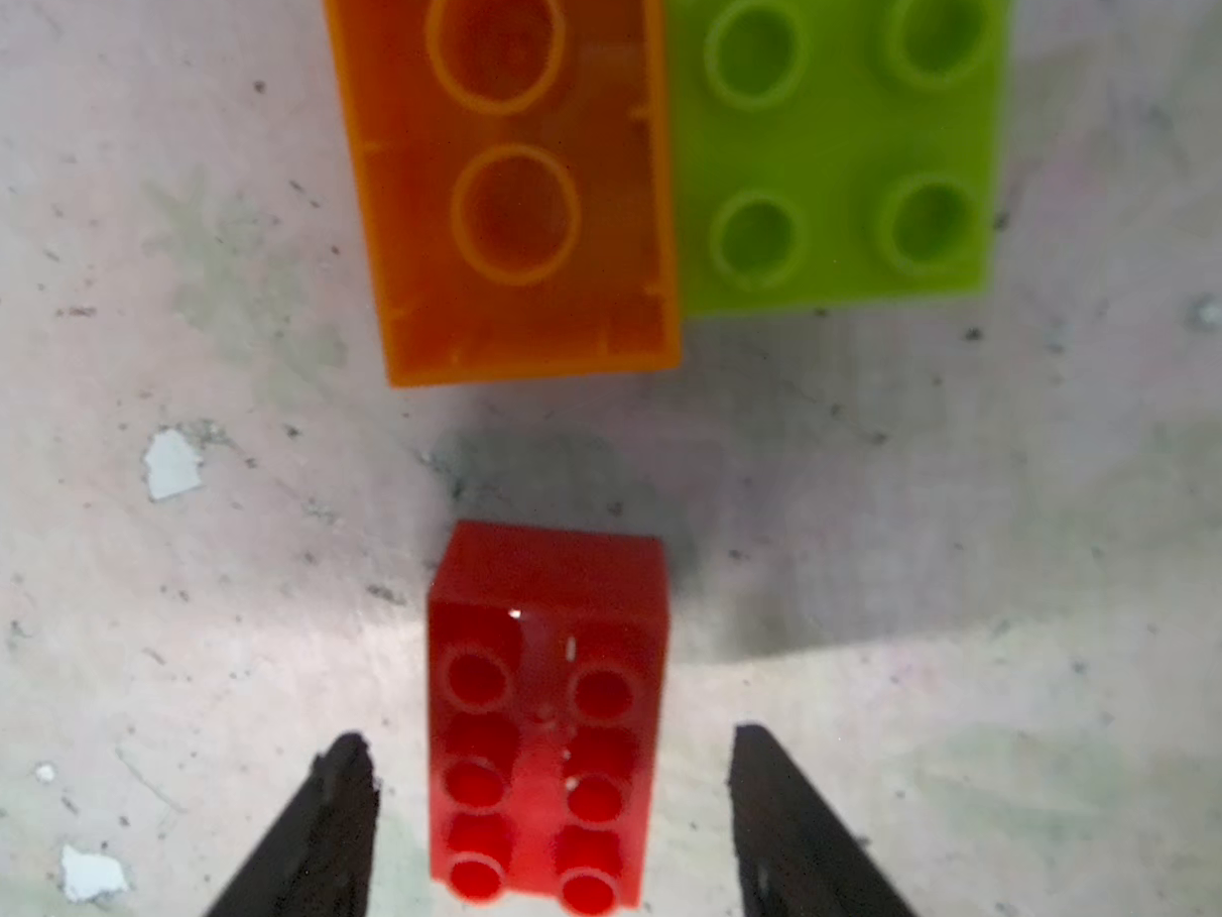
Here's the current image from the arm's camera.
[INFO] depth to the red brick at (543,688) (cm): 8.9
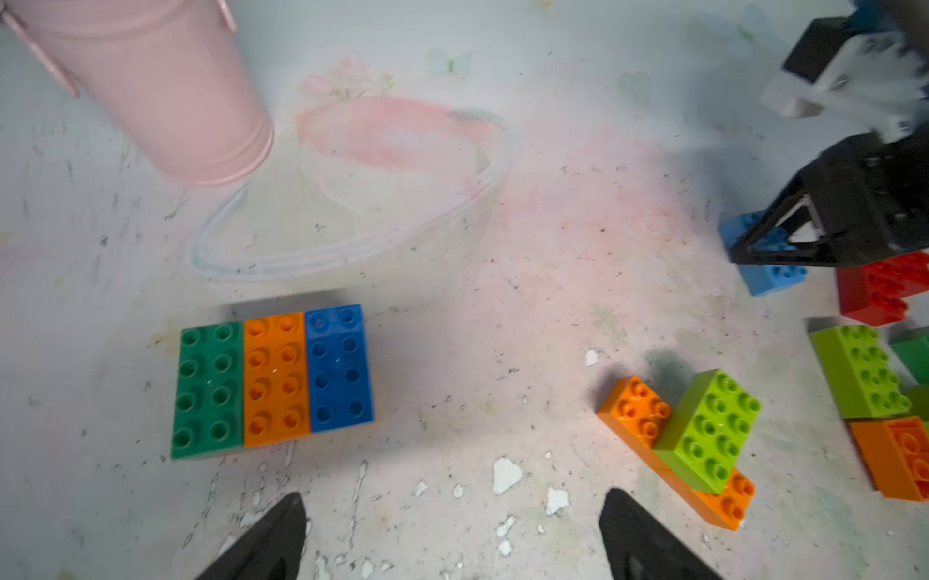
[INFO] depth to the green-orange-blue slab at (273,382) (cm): 17.6
